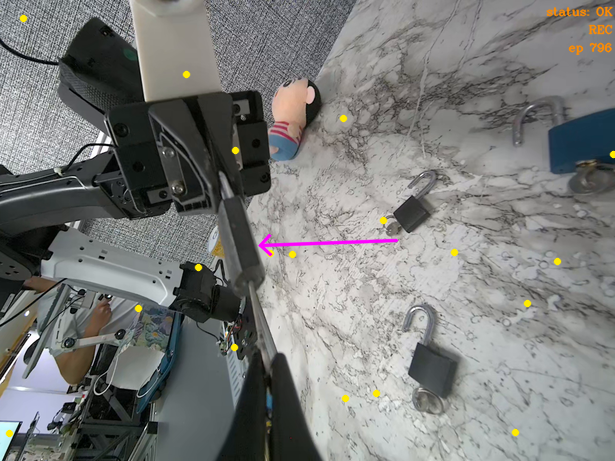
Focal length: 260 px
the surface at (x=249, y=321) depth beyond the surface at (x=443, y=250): 21cm
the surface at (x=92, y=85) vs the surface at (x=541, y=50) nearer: the surface at (x=92, y=85)
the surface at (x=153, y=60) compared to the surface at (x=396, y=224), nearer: the surface at (x=153, y=60)
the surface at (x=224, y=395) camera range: 47cm
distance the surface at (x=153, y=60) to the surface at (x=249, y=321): 43cm
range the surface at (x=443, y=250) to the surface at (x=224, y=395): 44cm
